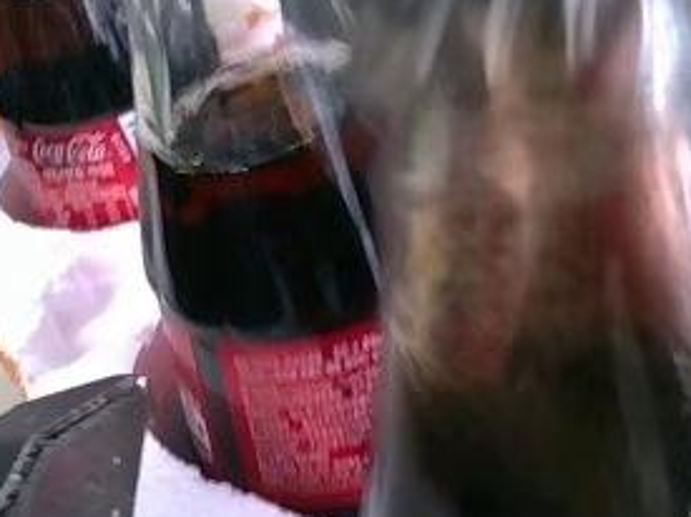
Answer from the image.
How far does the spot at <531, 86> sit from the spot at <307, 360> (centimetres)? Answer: 6.7 cm
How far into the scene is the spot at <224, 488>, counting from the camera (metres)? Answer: 0.141 m
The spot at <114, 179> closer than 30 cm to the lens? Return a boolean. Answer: true
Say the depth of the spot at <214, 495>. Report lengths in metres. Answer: 0.140 m
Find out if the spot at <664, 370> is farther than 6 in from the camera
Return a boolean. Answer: false
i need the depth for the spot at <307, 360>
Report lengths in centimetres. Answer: 13.1 cm
